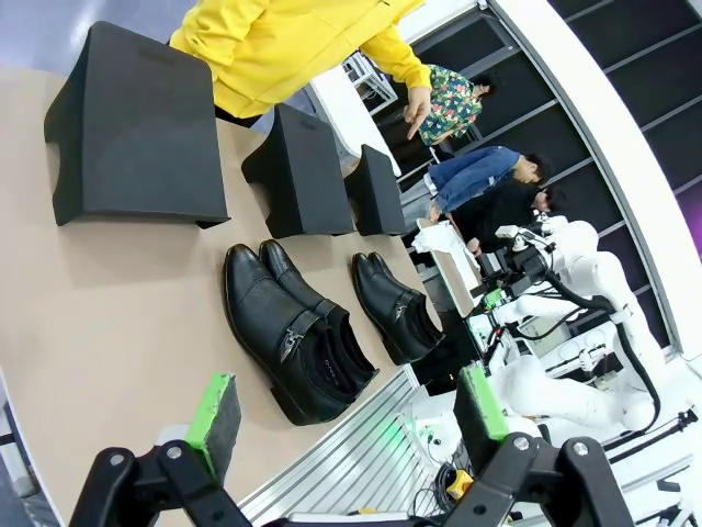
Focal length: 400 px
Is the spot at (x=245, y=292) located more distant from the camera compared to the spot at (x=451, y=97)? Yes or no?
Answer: No.
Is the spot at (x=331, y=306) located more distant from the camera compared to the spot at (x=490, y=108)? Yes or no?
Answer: No.
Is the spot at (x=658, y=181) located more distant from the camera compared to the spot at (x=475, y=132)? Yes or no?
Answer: No.
